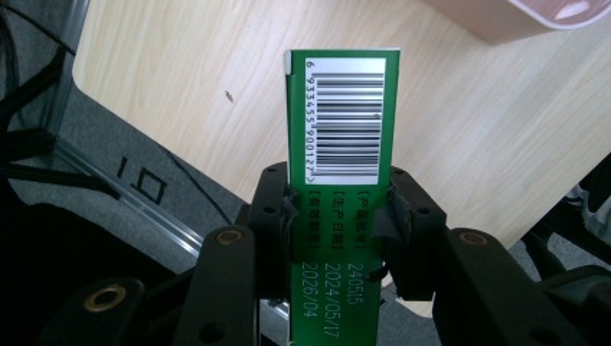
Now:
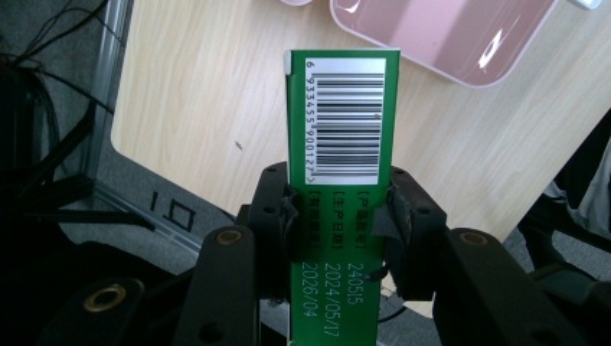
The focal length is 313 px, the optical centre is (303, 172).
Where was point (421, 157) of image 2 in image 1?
[443, 133]
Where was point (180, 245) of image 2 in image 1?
[147, 219]
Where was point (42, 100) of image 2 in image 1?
[2, 40]
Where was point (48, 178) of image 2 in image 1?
[1, 126]
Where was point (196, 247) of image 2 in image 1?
[165, 222]
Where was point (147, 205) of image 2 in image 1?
[114, 171]
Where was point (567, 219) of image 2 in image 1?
[577, 224]
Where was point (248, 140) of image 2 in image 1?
[241, 91]
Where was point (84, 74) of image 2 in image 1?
[55, 15]
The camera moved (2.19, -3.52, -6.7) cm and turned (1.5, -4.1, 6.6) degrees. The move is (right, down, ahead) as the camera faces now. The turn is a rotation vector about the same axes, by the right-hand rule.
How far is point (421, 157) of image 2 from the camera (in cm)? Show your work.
Match in image 1: (443, 133)
Lens distortion: small
With the camera's turn undone = (443, 133) rotated by (-1.5, 4.1, -6.6) degrees = (465, 122)
Parallax in x = 465 - 421 = 44 px
Pixels from centre = 465 - 303 = 162 px
Depth = (focal length * move right - pixels from centre * move ahead) / parallax = (313 * 2.19 - 162 * (-6.7)) / 44 = (685.47 - (-1085.4)) / 44 = 1770.87 / 44 = 40.2 cm
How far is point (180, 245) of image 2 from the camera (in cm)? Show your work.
Match in image 1: (147, 219)
Lens distortion: small
With the camera's turn undone = (147, 219) rotated by (-1.5, 4.1, -6.6) degrees = (180, 242)
Parallax in y = 242 - 245 = -3 px, too small to triangulate
Depth by eye ≈ 139.2 cm
